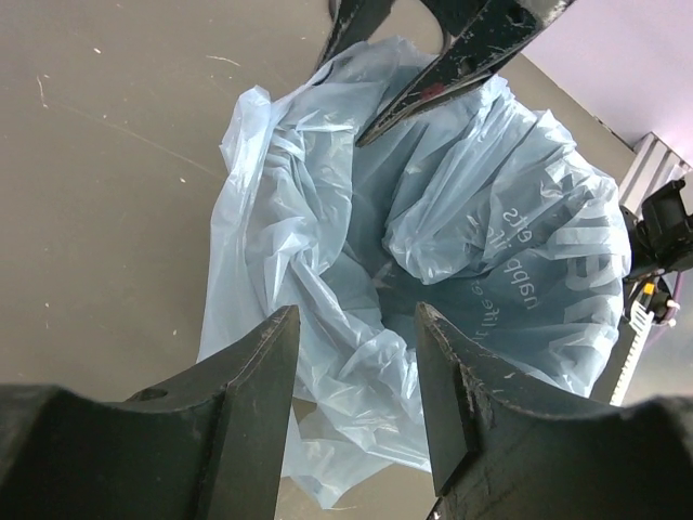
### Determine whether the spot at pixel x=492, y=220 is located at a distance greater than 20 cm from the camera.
yes

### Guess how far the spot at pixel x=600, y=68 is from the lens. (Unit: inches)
approx. 27.7 in

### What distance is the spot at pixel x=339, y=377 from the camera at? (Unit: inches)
approx. 7.3 in

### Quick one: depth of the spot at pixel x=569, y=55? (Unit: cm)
approx. 71.5 cm

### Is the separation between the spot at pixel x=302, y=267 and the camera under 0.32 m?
yes

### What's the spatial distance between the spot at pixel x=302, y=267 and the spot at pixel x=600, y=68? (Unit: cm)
approx. 76.1 cm

